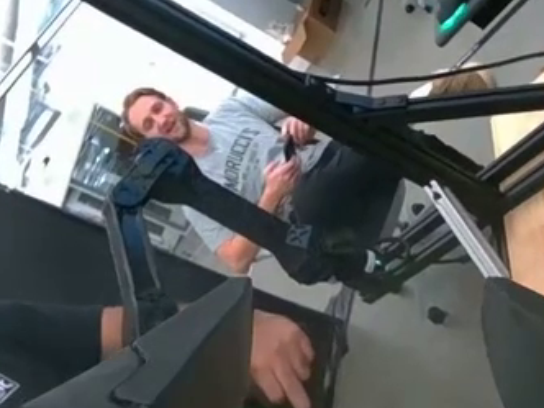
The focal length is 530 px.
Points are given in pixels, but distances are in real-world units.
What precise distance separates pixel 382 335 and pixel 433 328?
1.220 feet

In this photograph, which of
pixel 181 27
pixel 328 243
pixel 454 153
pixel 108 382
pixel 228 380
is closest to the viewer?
pixel 108 382

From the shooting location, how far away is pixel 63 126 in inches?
164.89

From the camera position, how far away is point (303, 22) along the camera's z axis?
5200mm

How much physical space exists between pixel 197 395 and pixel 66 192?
4315 mm

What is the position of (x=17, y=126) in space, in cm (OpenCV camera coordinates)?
(-186.7, -56.8, 410.3)

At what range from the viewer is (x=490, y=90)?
1.729 feet

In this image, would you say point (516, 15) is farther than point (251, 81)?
Yes

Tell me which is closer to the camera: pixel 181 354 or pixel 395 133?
pixel 181 354

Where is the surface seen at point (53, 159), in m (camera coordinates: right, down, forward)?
(-1.620, -0.330, 4.131)

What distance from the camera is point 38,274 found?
2.147m

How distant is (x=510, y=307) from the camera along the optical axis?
0.292ft

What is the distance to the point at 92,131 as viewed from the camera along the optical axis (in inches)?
166.80

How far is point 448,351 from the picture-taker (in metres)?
1.881

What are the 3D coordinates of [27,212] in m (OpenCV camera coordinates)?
(-1.009, 0.035, 2.301)

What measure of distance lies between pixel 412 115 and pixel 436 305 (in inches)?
65.71

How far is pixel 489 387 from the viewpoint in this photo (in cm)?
161.8

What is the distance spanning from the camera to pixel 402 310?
2.280m

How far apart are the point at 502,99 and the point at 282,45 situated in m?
4.972

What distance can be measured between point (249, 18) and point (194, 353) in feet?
17.852

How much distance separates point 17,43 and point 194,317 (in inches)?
183.28

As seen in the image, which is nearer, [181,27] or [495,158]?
[181,27]

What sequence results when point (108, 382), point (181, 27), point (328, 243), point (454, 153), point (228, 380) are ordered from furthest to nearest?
point (328, 243), point (454, 153), point (181, 27), point (228, 380), point (108, 382)
